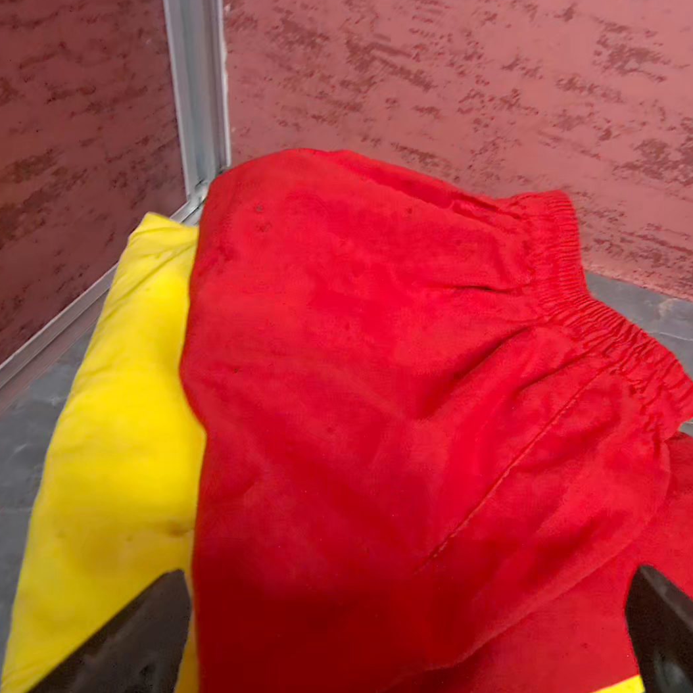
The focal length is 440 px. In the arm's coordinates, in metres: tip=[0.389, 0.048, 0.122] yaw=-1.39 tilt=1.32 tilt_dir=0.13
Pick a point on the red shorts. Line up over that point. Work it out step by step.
Red shorts: at (453, 467)
Going straight down, the gripper lands at: (358, 684)
Gap right in the picture ≈ 0.035 m
Gap up in the picture ≈ 0.072 m
Picture right, in the arm's axes = (cos(yaw), sin(yaw)) = (cos(-1.39), sin(-1.39)) = (0.180, -0.984)
Picture up, in the arm's axes = (-sin(yaw), cos(yaw)) = (0.984, 0.180)
Move = gap right × picture right + gap up × picture up = 0.035 × (0.180, -0.984) + 0.072 × (0.984, 0.180) = (0.077, -0.021) m
New position = tip + move = (0.389, 0.048) + (0.077, -0.021) = (0.466, 0.027) m
Distance to move = √(0.077² + (-0.021)²) = 0.080 m
Lined up before the move (within 0.02 m)? 0.080 ≥ 0.02, so no
